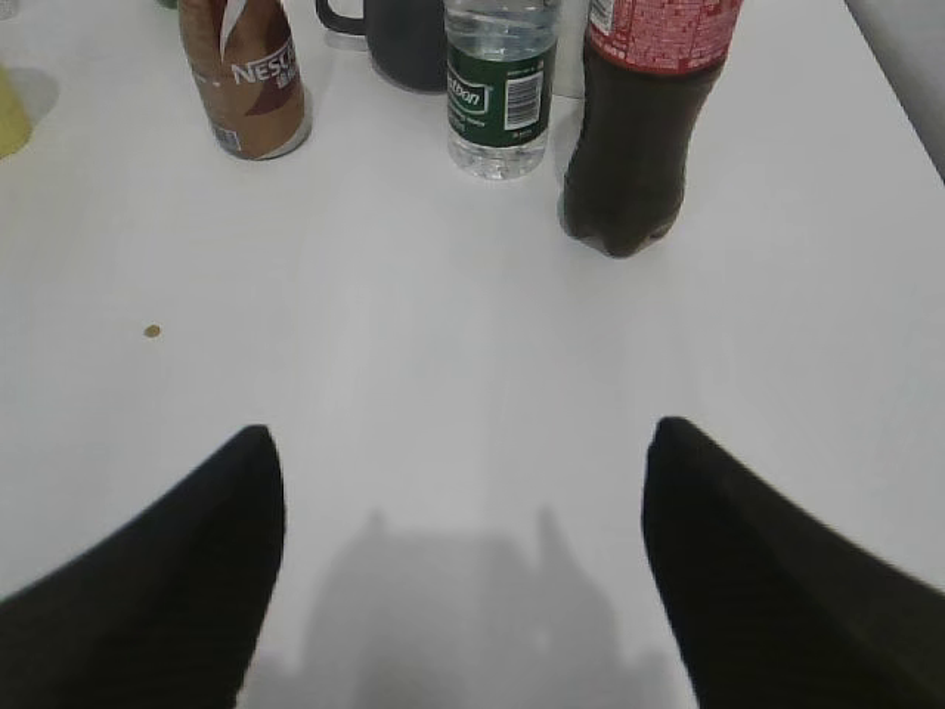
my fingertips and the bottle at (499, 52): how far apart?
27.0 cm

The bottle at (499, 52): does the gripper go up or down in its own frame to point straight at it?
up

